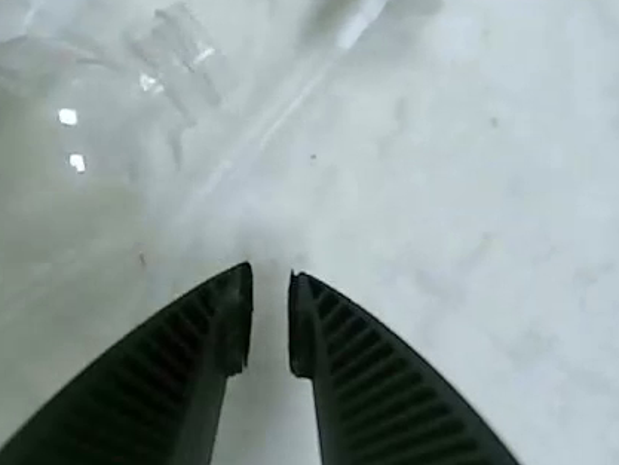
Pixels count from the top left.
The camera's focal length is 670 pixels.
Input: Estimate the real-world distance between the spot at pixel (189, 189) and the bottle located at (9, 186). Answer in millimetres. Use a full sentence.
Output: The spot at pixel (189, 189) and the bottle located at (9, 186) sit about 40 mm from each other.
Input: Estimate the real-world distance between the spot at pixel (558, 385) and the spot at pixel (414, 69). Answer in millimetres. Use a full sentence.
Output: The spot at pixel (558, 385) and the spot at pixel (414, 69) sit about 75 mm from each other.
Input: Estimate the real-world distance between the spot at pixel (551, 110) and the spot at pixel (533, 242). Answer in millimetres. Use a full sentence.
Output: The spot at pixel (551, 110) and the spot at pixel (533, 242) sit about 29 mm from each other.
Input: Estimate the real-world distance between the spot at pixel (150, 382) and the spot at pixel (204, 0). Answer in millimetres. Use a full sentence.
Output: The spot at pixel (150, 382) and the spot at pixel (204, 0) sit about 90 mm from each other.
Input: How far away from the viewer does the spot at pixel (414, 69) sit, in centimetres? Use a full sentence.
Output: The spot at pixel (414, 69) appears at a camera distance of 14.9 cm.
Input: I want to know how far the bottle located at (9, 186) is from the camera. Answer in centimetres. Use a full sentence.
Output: From the viewpoint of this photo, the bottle located at (9, 186) is 14.8 cm away.
